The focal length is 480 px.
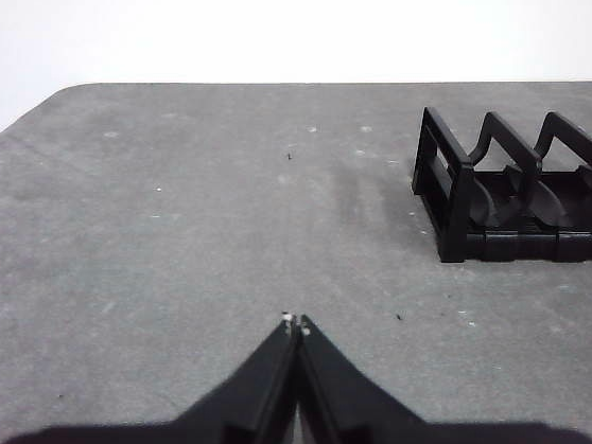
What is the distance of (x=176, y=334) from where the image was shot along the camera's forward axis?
28.8cm

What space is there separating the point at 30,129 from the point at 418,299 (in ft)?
1.642

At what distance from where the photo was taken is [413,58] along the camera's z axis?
74.6 centimetres

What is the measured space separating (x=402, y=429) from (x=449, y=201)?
301 mm

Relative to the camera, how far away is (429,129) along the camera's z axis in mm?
407

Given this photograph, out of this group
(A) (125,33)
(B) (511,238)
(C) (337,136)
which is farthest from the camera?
(A) (125,33)

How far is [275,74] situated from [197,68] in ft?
0.389

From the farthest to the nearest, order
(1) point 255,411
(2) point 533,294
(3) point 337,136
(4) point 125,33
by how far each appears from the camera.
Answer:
1. (4) point 125,33
2. (3) point 337,136
3. (2) point 533,294
4. (1) point 255,411

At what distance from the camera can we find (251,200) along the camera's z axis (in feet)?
1.412

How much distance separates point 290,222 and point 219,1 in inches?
17.60

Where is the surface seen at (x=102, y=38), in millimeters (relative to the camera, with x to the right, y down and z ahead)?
(-284, -270, 720)

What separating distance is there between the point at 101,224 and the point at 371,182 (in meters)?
0.245

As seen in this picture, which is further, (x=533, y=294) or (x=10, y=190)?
(x=10, y=190)

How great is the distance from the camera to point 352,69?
0.752 meters

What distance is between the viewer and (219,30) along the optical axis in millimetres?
719

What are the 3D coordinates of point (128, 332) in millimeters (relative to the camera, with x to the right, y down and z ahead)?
(-101, 67, 290)

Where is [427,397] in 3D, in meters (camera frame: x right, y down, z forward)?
(0.068, 0.092, 0.250)

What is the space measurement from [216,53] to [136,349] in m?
0.564

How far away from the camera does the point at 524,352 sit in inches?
10.96

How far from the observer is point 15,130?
1.899ft

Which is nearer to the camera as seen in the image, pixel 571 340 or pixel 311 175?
pixel 571 340

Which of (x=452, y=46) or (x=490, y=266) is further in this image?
(x=452, y=46)

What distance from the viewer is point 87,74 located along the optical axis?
74.5cm
